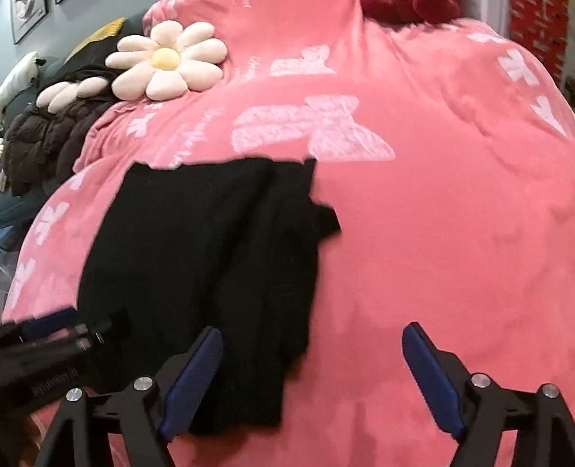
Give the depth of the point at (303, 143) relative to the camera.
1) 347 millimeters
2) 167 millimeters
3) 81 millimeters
1
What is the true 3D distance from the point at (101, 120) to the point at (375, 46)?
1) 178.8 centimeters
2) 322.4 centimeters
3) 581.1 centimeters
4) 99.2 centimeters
4
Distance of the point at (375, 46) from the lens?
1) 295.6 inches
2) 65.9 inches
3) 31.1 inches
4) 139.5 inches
3
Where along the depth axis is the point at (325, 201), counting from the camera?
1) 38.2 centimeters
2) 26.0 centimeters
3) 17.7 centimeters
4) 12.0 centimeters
2
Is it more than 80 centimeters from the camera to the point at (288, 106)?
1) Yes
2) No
2
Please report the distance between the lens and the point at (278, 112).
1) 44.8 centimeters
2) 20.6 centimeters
1
